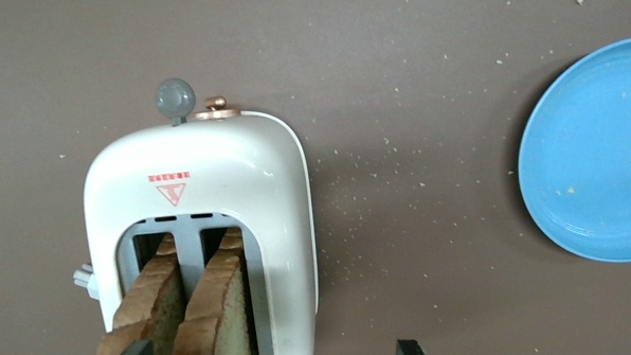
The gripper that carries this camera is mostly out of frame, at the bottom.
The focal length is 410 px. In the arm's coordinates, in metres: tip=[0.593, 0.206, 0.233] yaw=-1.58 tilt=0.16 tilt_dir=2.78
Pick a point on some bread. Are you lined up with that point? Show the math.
Bread: at (198, 341)
Spot straight below the gripper: (292, 263)
Offset right in the picture ≈ -0.039 m
Offset up in the picture ≈ -0.010 m
Picture right, in the arm's axes = (cos(yaw), sin(yaw)) = (cos(-1.58), sin(-1.58)) = (-0.009, -1.000)
Picture up, in the arm's axes = (-sin(yaw), cos(yaw)) = (1.000, -0.009)
Move = offset right × picture right + offset up × picture up = -0.039 × (-0.009, -1.000) + (-0.010) × (1.000, -0.009) = (-0.010, 0.039) m
New position = tip + move = (0.593, 0.206) + (-0.010, 0.039) = (0.583, 0.245) m
Length of the move = √((-0.010)² + 0.039²) = 0.040 m
Lined up (within 0.02 m)? 0.040 ≥ 0.02, so no
